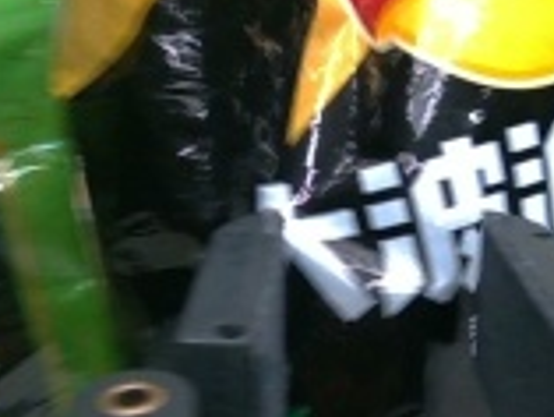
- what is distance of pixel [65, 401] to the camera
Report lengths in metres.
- Its depth is about 0.148 metres.
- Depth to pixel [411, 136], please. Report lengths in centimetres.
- I'd say 9.4 centimetres.
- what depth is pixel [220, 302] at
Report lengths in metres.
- Estimated at 0.075 metres.
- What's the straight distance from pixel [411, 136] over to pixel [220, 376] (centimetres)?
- Somewhere around 4.0 centimetres.
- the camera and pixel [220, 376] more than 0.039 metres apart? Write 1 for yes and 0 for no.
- 1
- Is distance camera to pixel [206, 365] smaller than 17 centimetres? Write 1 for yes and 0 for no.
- 1
